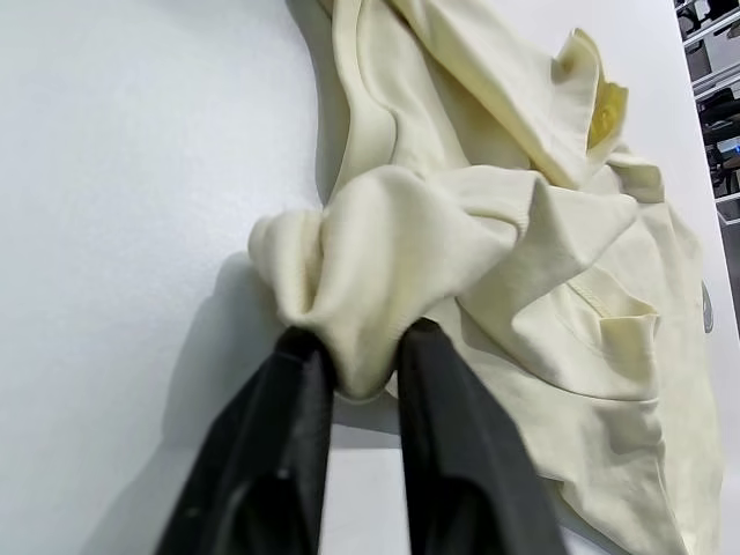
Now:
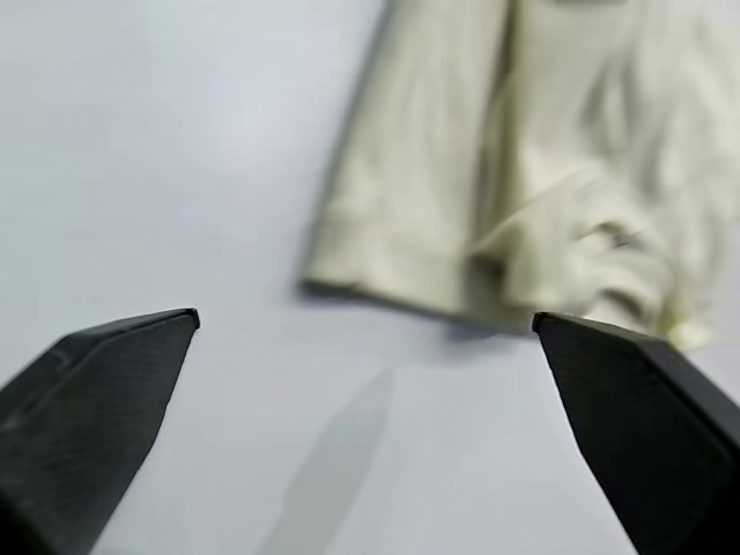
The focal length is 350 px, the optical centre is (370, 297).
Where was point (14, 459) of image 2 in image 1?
on the gripper
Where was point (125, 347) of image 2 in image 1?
on the gripper
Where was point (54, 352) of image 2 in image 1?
on the gripper
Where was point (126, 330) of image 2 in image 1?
on the gripper
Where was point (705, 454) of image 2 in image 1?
on the gripper
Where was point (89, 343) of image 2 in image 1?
on the gripper
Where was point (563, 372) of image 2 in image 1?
on the gripper
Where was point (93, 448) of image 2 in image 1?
on the gripper
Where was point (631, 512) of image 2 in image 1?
on the gripper
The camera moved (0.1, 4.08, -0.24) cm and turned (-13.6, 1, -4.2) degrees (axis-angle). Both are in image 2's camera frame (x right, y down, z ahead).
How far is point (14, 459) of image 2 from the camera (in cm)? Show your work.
In image 1: it moves with the camera, so can't triangulate
Depth ≈ 4.7 cm
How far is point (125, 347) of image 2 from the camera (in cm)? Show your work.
In image 1: it moves with the camera, so can't triangulate
Depth ≈ 7.0 cm
